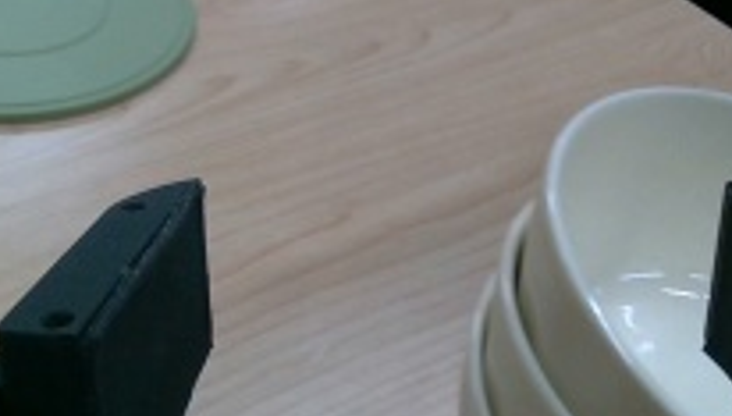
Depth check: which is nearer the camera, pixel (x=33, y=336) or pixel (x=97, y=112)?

pixel (x=33, y=336)

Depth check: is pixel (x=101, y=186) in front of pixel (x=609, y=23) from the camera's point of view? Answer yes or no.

yes

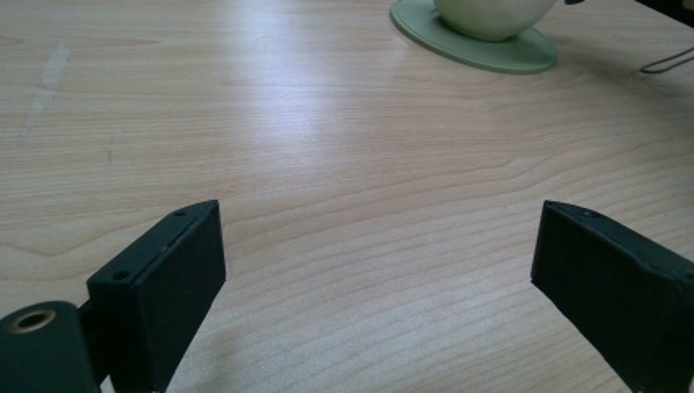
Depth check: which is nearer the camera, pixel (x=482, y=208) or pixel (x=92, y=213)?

pixel (x=92, y=213)

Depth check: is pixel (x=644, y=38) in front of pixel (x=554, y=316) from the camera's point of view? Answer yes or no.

no

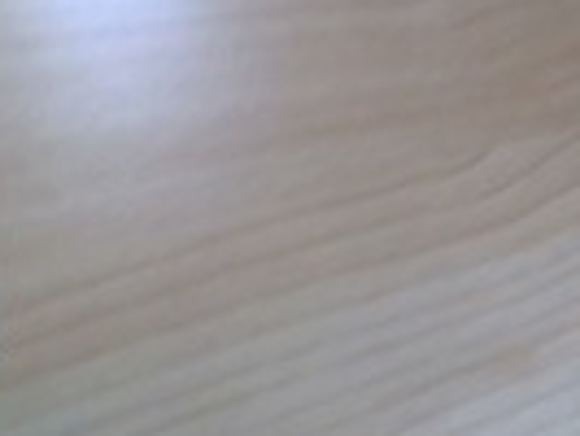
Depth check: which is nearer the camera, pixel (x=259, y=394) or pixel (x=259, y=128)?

pixel (x=259, y=394)

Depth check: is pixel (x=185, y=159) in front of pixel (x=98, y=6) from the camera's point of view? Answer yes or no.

yes

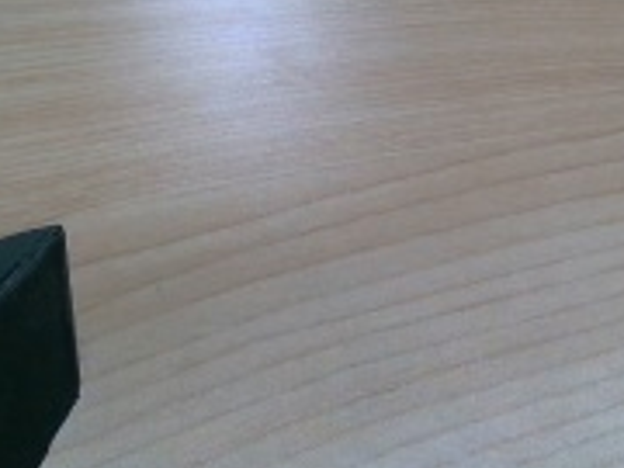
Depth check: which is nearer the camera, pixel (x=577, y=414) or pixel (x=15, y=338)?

pixel (x=15, y=338)

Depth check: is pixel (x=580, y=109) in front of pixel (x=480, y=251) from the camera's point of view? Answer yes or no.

no

